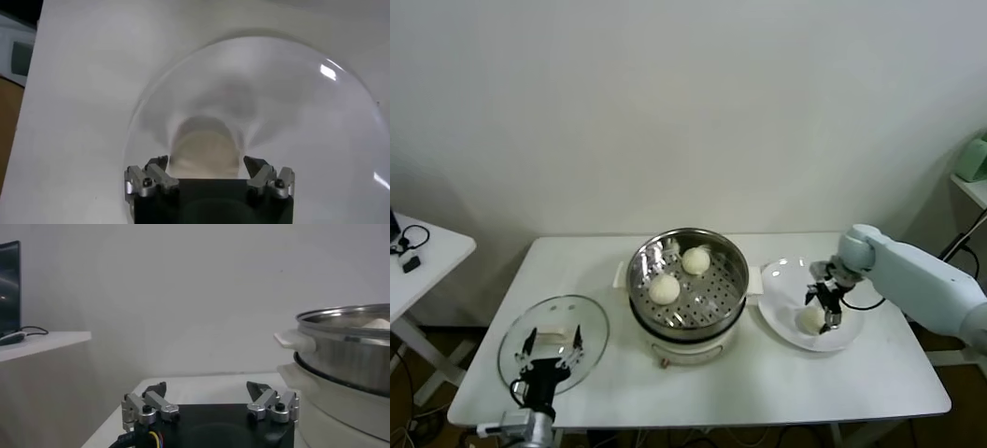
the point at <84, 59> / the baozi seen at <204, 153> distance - 8in
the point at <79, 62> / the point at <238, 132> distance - 9in
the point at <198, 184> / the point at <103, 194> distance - 6in
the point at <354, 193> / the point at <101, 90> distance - 14in
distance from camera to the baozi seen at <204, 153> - 10in
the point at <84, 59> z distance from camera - 10in
